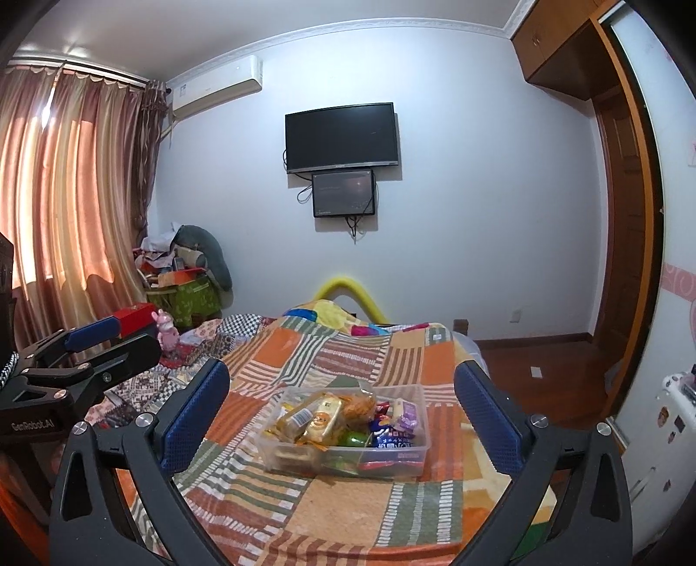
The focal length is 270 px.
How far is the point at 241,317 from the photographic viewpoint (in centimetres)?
129.9

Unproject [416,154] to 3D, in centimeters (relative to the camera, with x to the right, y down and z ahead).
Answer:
(48.1, -85.7, 150.5)

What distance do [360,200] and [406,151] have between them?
0.455m

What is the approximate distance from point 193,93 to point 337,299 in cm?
203.9

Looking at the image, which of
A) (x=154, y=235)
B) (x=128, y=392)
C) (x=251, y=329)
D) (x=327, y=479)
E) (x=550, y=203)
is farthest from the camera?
(x=154, y=235)

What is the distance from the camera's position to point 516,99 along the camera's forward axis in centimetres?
122.8

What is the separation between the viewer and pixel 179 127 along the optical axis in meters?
1.718

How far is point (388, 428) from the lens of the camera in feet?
1.171

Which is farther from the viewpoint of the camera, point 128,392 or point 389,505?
point 128,392

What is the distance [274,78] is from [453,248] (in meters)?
1.791

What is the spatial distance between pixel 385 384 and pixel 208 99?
227.3 centimetres

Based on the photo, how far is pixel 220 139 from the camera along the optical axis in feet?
5.552

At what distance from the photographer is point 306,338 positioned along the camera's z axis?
921 mm

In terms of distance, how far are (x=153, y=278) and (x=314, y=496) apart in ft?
6.105

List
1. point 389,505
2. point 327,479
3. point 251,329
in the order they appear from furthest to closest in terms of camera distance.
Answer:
point 251,329 → point 327,479 → point 389,505

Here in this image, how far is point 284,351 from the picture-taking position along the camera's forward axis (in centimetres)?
87.3

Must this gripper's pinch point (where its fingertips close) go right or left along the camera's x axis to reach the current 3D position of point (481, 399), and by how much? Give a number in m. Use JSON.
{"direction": "right", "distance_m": 0.055}

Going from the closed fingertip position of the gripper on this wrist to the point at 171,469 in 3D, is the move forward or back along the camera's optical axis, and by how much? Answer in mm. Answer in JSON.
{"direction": "back", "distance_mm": 69}

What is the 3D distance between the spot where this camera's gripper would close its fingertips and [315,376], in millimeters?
647

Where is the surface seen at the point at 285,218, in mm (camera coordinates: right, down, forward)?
(-376, -486, 1769)

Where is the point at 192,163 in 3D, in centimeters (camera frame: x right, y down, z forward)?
(-121.3, -103.3, 177.8)

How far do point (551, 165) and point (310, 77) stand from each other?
1.824 m

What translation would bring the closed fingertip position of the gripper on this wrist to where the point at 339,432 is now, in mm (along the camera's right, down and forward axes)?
(-3, 172, 225)

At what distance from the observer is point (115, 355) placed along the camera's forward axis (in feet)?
0.323

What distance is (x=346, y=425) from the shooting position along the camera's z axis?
369mm

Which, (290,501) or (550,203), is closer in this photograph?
(290,501)

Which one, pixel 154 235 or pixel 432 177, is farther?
pixel 154 235
